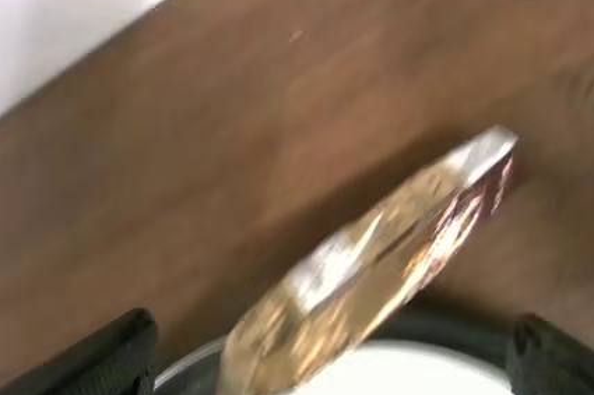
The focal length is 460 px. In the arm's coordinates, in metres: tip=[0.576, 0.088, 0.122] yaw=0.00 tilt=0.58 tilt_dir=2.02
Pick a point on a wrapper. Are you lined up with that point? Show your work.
Wrapper: pixel (375, 254)
Where the gripper would land: (394, 276)
Gap right in the image ≈ -0.008 m
Gap up in the image ≈ 0.009 m
Image right, in the arm's axes = (cos(yaw), sin(yaw)) = (cos(0.00), sin(0.00)) = (1.000, 0.000)
Image up, in the arm's axes = (-sin(yaw), cos(yaw)) = (0.000, 1.000)
Move = gap right · image right + gap up · image up = -0.008 · (1.000, 0.000) + 0.009 · (0.000, 1.000) = (-0.008, 0.009) m
Target = tip + move = (0.576, 0.088) + (-0.008, 0.009) = (0.568, 0.097) m
Distance to move = √((-0.008)² + 0.009²) = 0.012 m
Lined up (within 0.02 m)? 0.012 < 0.02, so yes
